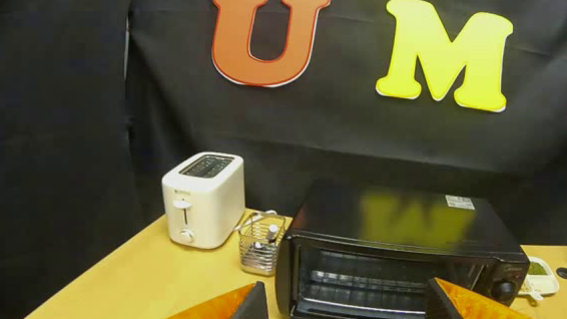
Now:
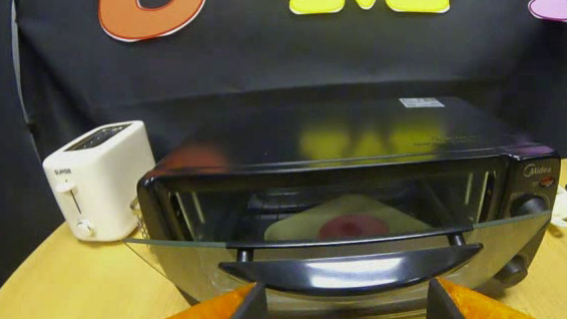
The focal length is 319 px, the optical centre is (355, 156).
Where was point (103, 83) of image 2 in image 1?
[207, 113]
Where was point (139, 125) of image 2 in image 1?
[240, 161]
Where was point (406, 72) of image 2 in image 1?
[457, 159]
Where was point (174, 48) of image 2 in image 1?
[274, 99]
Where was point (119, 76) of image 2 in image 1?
[222, 110]
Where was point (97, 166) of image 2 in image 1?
[212, 194]
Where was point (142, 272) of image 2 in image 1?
[227, 277]
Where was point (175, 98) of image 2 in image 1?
[267, 141]
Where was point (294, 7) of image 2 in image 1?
[379, 88]
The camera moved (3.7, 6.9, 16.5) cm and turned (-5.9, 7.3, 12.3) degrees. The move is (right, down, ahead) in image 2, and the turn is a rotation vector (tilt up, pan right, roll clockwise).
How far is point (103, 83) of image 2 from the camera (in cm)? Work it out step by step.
In image 1: (207, 113)
Lens distortion: too large to triangulate
Estimated depth ~ 50.4 cm
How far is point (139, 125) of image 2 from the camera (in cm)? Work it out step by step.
In image 1: (240, 161)
Lens distortion: too large to triangulate
Estimated depth ~ 46.0 cm
